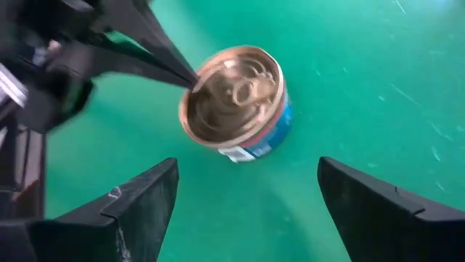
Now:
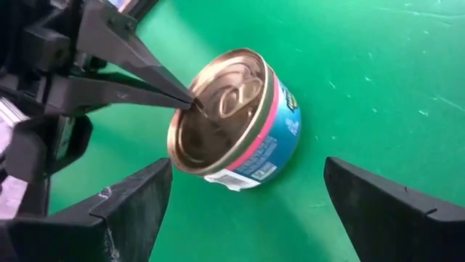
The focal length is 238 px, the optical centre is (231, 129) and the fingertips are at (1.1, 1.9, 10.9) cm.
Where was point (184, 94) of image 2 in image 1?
[192, 77]
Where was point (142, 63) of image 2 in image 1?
[158, 43]
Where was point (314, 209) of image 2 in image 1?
[301, 191]
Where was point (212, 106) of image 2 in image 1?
[220, 91]
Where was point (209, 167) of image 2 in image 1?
[222, 143]
